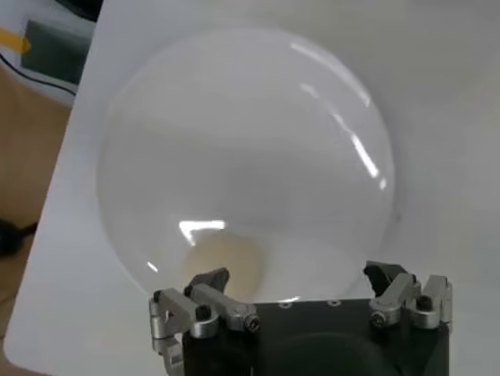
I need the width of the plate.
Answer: about 31.4 centimetres
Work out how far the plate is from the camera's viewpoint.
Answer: about 37.0 centimetres
